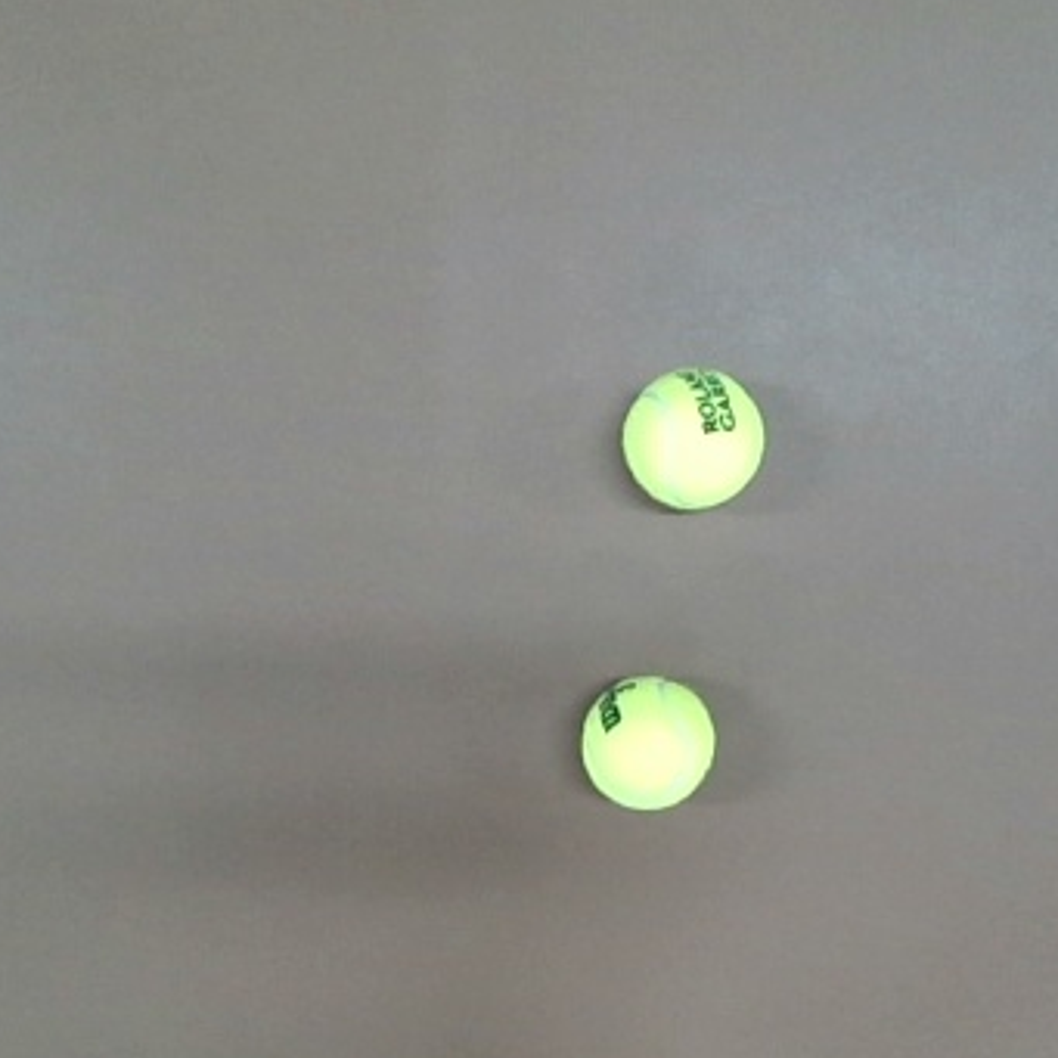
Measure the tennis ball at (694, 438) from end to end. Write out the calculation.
True size ≈ 6.6 cm
Endpoints: (644, 489), (743, 390)
Apparent size = sqrt((743 - 644)^2 + (489 - 390)^2) = 140 px
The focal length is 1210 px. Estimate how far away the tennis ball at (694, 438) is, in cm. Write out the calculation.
Depth = focal length * true size / apparent size = 1210 * 6.6 / 140 = 57.0 cm
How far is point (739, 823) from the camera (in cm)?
65.8
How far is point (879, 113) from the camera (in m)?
0.588
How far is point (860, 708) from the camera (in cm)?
64.4
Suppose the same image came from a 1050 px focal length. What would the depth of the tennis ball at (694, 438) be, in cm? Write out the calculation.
Depth = focal length * true size / apparent size = 1050 * 6.6 / 140 = 49.5 cm
